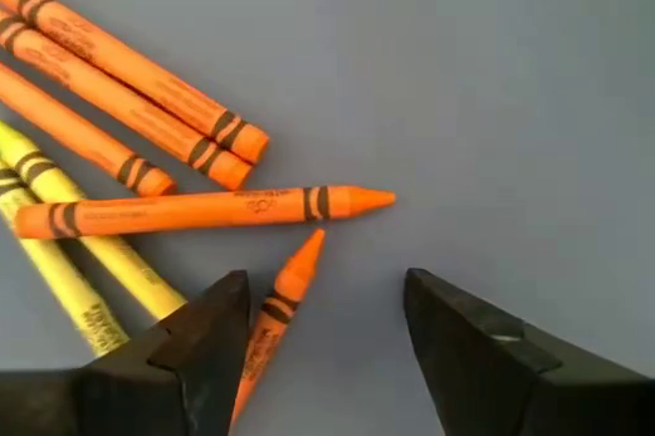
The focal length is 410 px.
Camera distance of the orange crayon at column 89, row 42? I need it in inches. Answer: 4 in
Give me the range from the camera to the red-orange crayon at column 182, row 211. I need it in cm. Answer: 10 cm
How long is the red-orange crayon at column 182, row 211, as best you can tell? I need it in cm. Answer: 9 cm
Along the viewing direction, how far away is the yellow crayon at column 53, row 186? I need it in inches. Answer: 4 in
